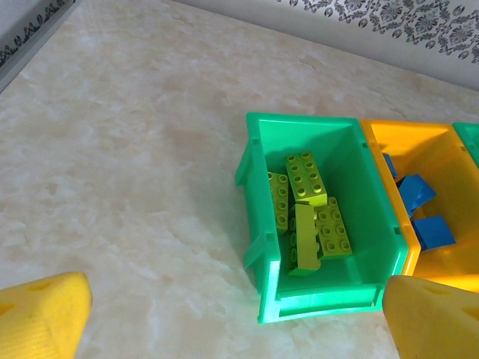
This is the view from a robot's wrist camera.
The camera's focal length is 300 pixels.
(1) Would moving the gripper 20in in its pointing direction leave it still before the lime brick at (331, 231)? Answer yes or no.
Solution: No.
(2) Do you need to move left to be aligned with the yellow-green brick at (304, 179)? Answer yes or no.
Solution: No.
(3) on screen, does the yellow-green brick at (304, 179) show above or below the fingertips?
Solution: Above.
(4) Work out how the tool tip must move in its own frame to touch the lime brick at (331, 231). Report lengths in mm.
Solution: 96mm to the right, then 102mm down, then 175mm forward.
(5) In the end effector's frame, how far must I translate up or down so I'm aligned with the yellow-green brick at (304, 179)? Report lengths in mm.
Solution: 60mm down.
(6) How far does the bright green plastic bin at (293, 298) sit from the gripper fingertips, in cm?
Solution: About 16.1cm.
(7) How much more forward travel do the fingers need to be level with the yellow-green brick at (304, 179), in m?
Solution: About 0.207m.
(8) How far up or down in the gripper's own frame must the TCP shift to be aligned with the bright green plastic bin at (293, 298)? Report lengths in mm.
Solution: 116mm down.
